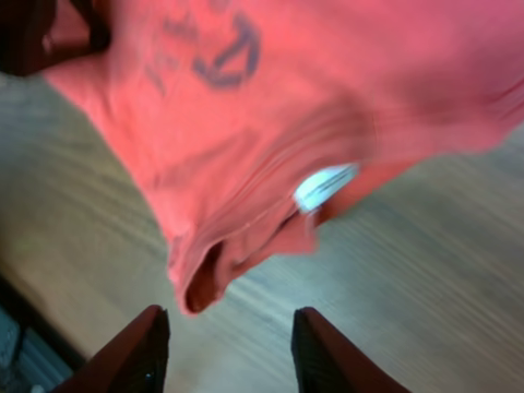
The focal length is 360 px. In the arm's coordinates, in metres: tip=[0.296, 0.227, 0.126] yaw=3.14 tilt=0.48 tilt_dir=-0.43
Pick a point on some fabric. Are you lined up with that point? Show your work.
Fabric: pixel (243, 93)
Going straight down, the gripper lands at: (322, 211)
Error right in the image ≈ -0.049 m
Error up in the image ≈ 0.066 m
Image right, in the arm's axes = (cos(yaw), sin(yaw)) = (cos(3.14), sin(3.14)) = (-1.000, 0.002)
Image up, in the arm's axes = (-sin(yaw), cos(yaw)) = (-0.002, -1.000)
Move = error right × image right + error up × image up = -0.049 × (-1.000, 0.002) + 0.066 × (-0.002, -1.000) = (0.049, -0.066) m
Target = tip + move = (0.296, 0.227) + (0.049, -0.066) = (0.345, 0.161) m
Length of the move = √(0.049² + (-0.066)²) = 0.082 m
Lined up (within 0.02 m)? 0.082 ≥ 0.02, so no
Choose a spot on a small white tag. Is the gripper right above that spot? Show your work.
Small white tag: pixel (316, 190)
Going straight down, the gripper lands at: (322, 211)
Error right in the image ≈ 0.000 m
Error up in the image ≈ 0.017 m
Image right, in the arm's axes = (cos(yaw), sin(yaw)) = (cos(3.14), sin(3.14)) = (-1.000, 0.002)
Image up, in the arm's axes = (-sin(yaw), cos(yaw)) = (-0.002, -1.000)
Move = error right × image right + error up × image up = 0.000 × (-1.000, 0.002) + 0.017 × (-0.002, -1.000) = (0.000, -0.017) m
Target = tip + move = (0.296, 0.227) + (0.000, -0.017) = (0.296, 0.210) m
Length of the move = √(0.000² + (-0.017)²) = 0.017 m
Lined up (within 0.02 m)? 0.017 < 0.02, so yes
